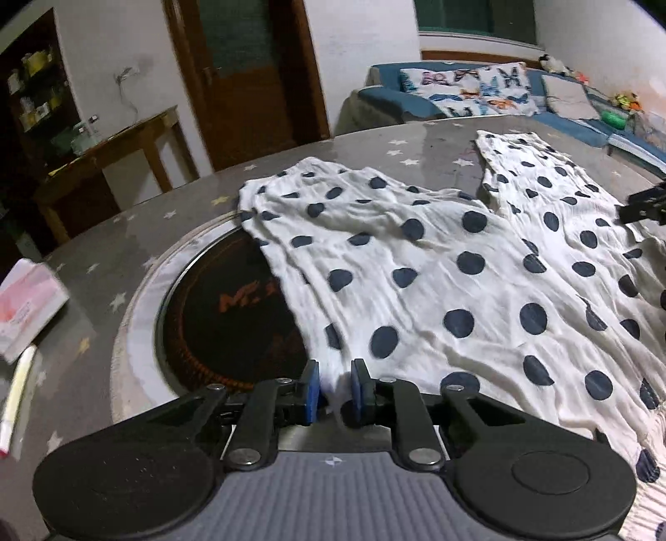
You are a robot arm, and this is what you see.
Question: farther from camera: point [305, 323] or point [183, 73]?
Answer: Point [183, 73].

Question: Calculate the distance from point [514, 90] to point [183, 73].
Answer: Approximately 228 cm.

Question: Which one's further back, point [459, 80] or point [400, 93]?
Answer: Point [459, 80].

Question: Depth to point [240, 185], please.
Answer: Approximately 39 cm.

Question: How far do you reckon point [240, 185] is from point [305, 323]?
Answer: Approximately 28 cm.

Question: Compute the depth of point [514, 90] in camera coordinates.
Answer: Approximately 164 cm.

Question: Any idea how far point [400, 93] is from point [176, 90]?
Answer: Approximately 135 cm.

Question: camera to point [176, 90] distance pls
Answer: Approximately 144 cm.

